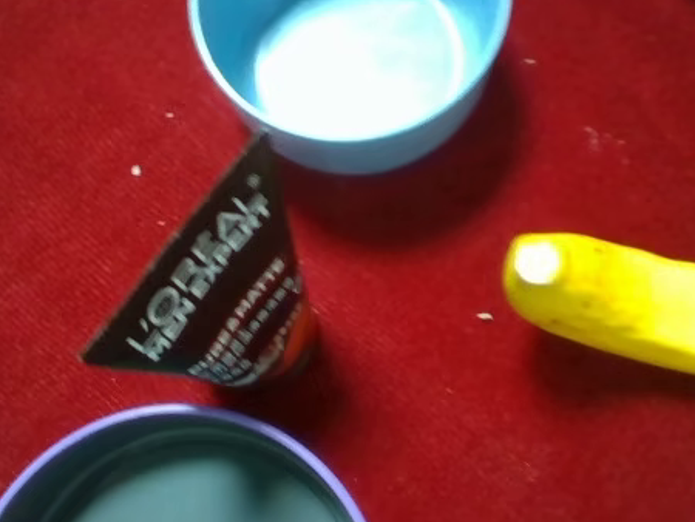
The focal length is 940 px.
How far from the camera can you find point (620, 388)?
1.155ft

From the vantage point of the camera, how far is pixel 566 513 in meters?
0.342

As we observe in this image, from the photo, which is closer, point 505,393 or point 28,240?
point 505,393

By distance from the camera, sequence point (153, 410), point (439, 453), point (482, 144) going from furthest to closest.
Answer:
point (482, 144), point (439, 453), point (153, 410)

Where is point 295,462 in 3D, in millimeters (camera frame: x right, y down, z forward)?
(-19, 73, 337)

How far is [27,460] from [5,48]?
177 mm

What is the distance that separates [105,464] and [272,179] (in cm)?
14.8

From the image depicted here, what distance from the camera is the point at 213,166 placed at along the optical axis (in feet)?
1.268

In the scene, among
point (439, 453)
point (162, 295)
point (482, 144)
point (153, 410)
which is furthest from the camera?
point (482, 144)

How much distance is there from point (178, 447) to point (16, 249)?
0.352ft

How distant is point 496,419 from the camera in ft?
1.155

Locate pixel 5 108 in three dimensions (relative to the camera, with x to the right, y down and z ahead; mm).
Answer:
(-145, -65, 399)

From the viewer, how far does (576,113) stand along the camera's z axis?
0.382m

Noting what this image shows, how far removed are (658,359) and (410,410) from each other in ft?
0.295

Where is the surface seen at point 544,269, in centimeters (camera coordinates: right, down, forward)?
(6.0, 0.3, 28.9)

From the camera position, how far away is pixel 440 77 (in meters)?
0.384

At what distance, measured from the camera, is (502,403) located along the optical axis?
13.90 inches

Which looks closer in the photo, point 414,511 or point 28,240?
point 414,511

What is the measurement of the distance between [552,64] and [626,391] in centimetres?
13.5

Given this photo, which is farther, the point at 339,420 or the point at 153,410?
the point at 339,420

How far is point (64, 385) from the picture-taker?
0.365 m

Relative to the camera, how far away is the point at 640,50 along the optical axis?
0.388 metres

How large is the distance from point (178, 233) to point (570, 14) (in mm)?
224
